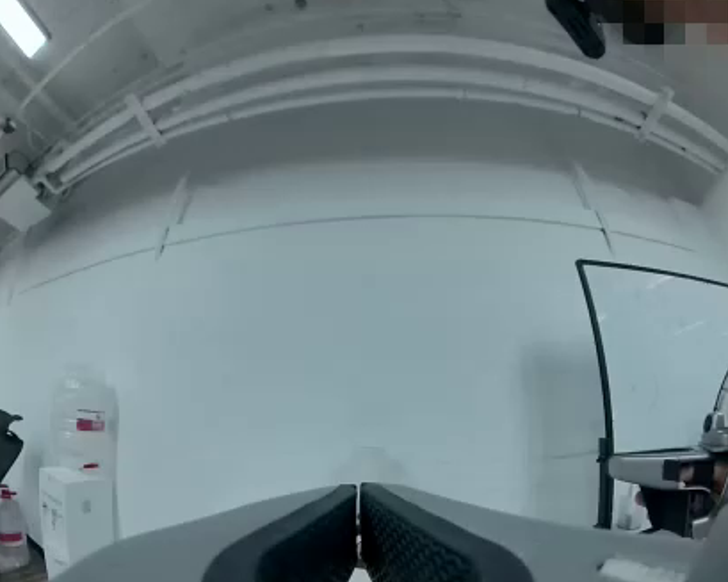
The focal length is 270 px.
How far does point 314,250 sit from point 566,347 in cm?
128.8

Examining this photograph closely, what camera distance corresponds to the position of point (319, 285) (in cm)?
126.8

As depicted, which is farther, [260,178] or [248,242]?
[260,178]

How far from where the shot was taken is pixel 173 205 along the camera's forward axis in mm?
1721

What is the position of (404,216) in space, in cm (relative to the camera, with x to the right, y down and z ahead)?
(21.6, -40.2, 143.9)

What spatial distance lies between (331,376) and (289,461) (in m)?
0.387

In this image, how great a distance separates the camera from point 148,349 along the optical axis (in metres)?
1.199

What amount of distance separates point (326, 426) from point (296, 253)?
86.4 cm

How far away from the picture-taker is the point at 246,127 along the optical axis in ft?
7.035

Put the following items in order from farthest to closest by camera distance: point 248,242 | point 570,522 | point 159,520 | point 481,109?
point 481,109, point 248,242, point 159,520, point 570,522

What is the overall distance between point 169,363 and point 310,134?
1.815 meters

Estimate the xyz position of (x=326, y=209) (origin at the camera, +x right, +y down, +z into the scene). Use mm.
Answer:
(-207, -464, 1514)

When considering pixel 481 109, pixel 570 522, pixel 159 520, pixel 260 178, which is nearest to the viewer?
pixel 570 522

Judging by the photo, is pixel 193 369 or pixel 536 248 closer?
pixel 193 369

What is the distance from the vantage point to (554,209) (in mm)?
1417

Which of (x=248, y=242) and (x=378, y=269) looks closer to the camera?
(x=378, y=269)

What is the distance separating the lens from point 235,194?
168.2 centimetres

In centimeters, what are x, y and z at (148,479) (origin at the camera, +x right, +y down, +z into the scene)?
(-104.6, 84.3, 86.0)

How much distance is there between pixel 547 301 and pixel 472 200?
0.694m

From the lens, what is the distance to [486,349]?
1.044 metres

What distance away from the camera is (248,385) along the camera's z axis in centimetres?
105.5

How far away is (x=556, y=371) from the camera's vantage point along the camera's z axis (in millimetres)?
967

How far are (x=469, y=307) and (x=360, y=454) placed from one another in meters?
0.775
